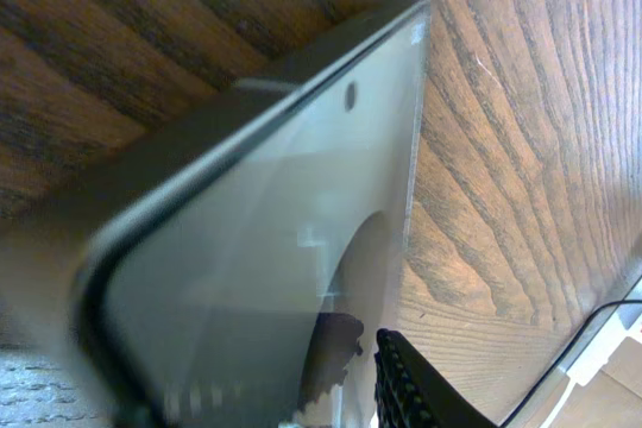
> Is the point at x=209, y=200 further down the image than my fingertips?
No.
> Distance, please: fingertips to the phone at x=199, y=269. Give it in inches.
The gap is 1.6 inches.
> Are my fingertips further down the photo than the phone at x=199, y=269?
Yes.
